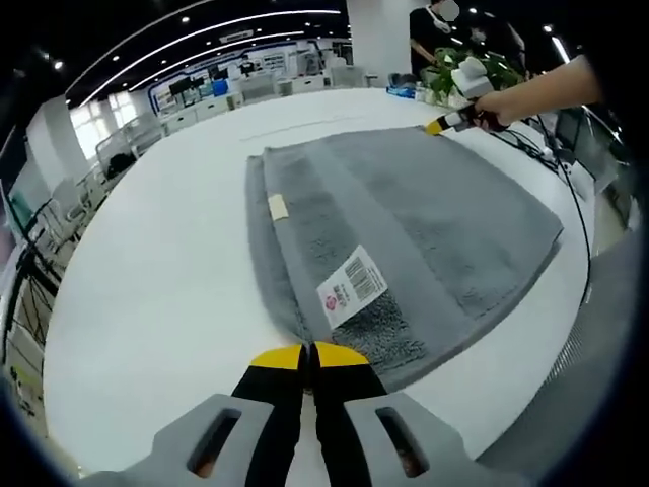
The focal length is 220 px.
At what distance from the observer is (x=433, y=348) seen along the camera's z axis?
0.108m

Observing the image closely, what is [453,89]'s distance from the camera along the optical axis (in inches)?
18.79

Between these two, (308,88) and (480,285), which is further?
(308,88)

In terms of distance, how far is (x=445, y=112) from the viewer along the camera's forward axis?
1.793ft

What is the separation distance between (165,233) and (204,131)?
56.4 cm

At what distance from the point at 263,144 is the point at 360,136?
184 mm

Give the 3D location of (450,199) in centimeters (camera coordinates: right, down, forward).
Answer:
(14.5, -5.2, 19.9)

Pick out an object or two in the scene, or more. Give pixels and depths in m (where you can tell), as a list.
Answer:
- black cable (568, 182)
- small tag (278, 207): 0.217 m
- white table (162, 254): 0.199 m
- grey towel (406, 218): 0.184 m
- potted plant (443, 78)
- white barcode label (352, 285)

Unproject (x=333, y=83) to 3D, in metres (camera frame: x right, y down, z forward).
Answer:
(0.192, -2.039, 2.122)

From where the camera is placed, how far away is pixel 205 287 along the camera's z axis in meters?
0.164

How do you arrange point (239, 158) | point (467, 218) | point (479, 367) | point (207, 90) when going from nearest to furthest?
1. point (479, 367)
2. point (467, 218)
3. point (239, 158)
4. point (207, 90)

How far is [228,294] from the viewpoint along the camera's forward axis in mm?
158

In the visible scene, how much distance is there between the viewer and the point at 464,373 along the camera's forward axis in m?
0.097

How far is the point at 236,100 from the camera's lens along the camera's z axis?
2.083m

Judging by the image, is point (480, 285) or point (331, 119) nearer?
point (480, 285)

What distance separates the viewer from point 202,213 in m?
0.238

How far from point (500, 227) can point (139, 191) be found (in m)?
0.629

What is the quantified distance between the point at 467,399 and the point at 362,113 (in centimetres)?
60.8
